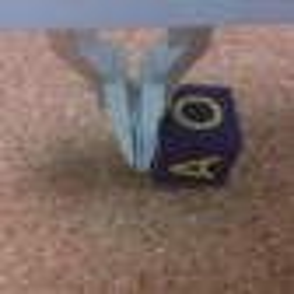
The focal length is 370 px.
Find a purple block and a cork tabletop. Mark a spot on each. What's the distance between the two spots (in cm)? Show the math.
Purple block: pixel (197, 141), depth ≈ 16.7 cm
Cork tabletop: pixel (106, 236), depth ≈ 16.8 cm
Gap across the image ≈ 6.0 cm
Depth gap = 16.8 − 16.7 = 0.1 cm
Total distance = √(gap across the image² + depth gap²) = √(6.0² + 0.1²) = 6.0 cm
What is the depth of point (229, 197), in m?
0.174
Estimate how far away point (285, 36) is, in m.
0.236
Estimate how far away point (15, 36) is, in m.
0.258
